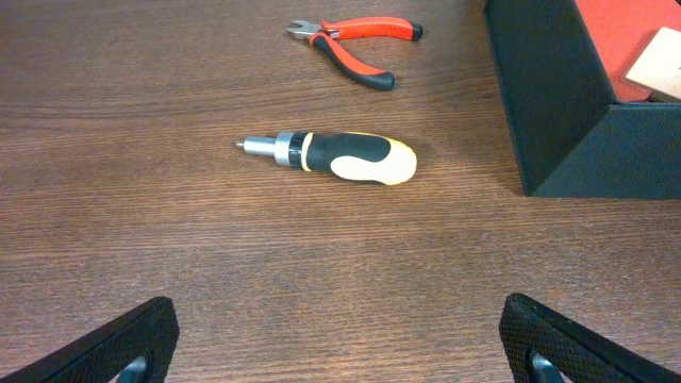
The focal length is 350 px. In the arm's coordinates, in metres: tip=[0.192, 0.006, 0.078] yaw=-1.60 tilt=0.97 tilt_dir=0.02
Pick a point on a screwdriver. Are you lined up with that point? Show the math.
Screwdriver: at (363, 157)
Spot straight below the gripper: (351, 347)
Offset right in the image: about 0.008 m
Offset up in the image: about 0.096 m
Image right, in the arm's axes = (cos(yaw), sin(yaw)) = (cos(-1.60), sin(-1.60)) = (-0.029, -1.000)
Image up, in the arm's axes = (-sin(yaw), cos(yaw)) = (1.000, -0.029)
Move = offset right * image right + offset up * image up = 0.008 * (-0.029, -1.000) + 0.096 * (1.000, -0.029) = (0.096, -0.011) m
Goal = tip + move = (0.192, 0.006) + (0.096, -0.011) = (0.288, -0.005) m
Length of the move = sqrt(0.096^2 + (-0.011)^2) = 0.097 m
Lined up (within 0.02 m)? 0.097 >= 0.02, so no
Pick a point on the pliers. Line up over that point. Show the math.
Pliers: at (365, 27)
Spot straight below the gripper: (351, 347)
Offset right in the image: about 0.012 m
Offset up in the image: about 0.237 m
Image right, in the arm's axes = (cos(yaw), sin(yaw)) = (cos(-1.60), sin(-1.60)) = (-0.029, -1.000)
Image up, in the arm's axes = (-sin(yaw), cos(yaw)) = (1.000, -0.029)
Move = offset right * image right + offset up * image up = 0.012 * (-0.029, -1.000) + 0.237 * (1.000, -0.029) = (0.237, -0.019) m
Goal = tip + move = (0.192, 0.006) + (0.237, -0.019) = (0.429, -0.013) m
Length of the move = sqrt(0.237^2 + (-0.019)^2) = 0.238 m
Lined up already (within 0.02 m)? 0.238 >= 0.02, so no
